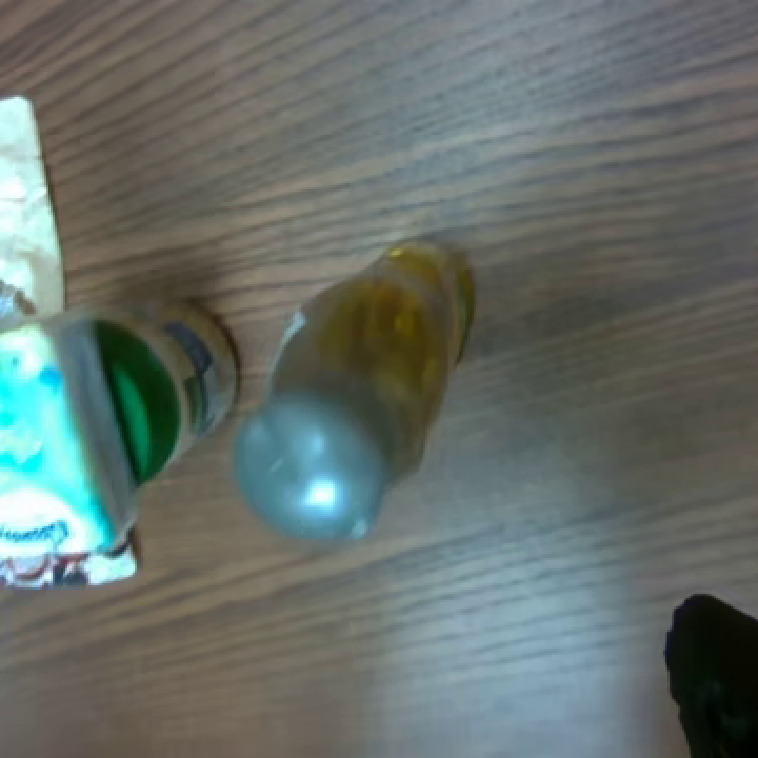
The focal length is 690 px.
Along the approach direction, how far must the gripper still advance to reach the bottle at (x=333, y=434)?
0.04 m
